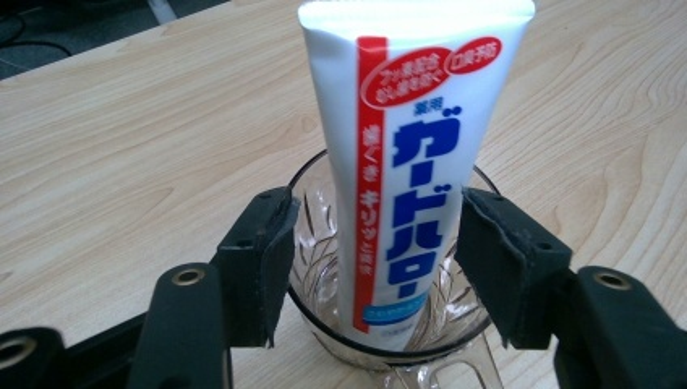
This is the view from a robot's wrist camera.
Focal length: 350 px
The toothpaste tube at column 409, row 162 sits 3.9 in from the camera.
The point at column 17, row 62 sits 46.8 in from the camera.
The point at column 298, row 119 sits 10.5 in from the camera.
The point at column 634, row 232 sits 8.8 in from the camera.
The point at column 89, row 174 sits 9.4 in from the camera.
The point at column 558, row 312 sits 2.8 in from the camera.
